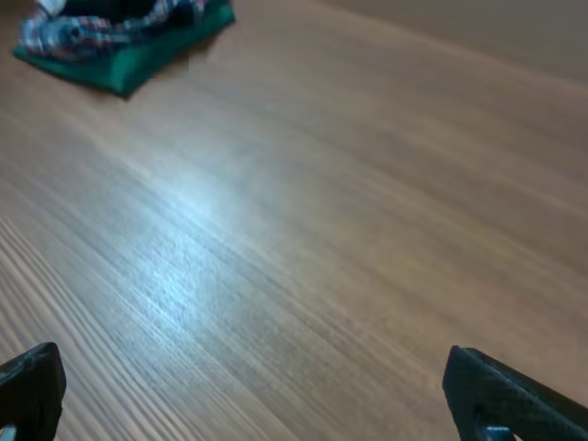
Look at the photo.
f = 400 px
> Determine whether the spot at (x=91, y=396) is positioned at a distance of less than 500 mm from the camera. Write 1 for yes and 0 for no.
1
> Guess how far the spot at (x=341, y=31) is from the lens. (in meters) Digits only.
0.532
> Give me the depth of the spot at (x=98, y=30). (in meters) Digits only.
0.459
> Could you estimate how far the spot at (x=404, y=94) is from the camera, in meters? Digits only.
0.453
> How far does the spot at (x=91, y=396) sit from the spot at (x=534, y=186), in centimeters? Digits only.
41.2
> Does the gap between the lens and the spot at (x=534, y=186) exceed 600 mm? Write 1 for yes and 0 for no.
0
